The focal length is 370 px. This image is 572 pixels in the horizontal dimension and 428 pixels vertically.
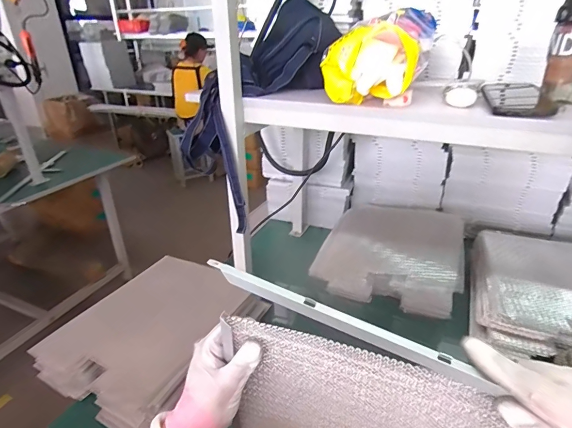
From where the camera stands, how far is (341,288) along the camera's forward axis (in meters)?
0.876

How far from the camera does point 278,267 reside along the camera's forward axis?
3.794 ft

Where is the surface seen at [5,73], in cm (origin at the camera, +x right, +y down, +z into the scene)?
(-95.5, -47.8, 124.8)

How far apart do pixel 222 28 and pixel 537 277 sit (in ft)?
2.623

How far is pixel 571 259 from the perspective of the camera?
808 mm

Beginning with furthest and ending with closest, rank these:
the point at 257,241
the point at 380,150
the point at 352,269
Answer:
the point at 257,241 > the point at 380,150 > the point at 352,269

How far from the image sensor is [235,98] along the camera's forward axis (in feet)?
2.209

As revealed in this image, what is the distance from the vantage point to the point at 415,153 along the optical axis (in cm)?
100.9

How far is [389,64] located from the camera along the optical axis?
1.821ft

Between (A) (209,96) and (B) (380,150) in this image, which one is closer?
(A) (209,96)

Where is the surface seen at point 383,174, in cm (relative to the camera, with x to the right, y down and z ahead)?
(28.6, -11.8, 107.8)

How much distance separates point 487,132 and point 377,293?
431 millimetres

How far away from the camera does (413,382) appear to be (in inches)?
11.99

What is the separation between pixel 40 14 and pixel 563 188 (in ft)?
6.209

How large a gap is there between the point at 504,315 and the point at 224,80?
66.3cm

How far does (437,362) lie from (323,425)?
0.156 meters

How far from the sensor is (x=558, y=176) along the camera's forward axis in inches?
36.25

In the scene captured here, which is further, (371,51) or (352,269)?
(352,269)

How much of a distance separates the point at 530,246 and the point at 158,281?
88.3cm

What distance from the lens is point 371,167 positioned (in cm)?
108.0

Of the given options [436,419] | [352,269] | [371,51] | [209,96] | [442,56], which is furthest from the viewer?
[442,56]

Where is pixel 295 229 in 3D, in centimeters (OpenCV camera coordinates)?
(3.1, 4.7, 113.7)

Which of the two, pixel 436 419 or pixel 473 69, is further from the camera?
pixel 473 69
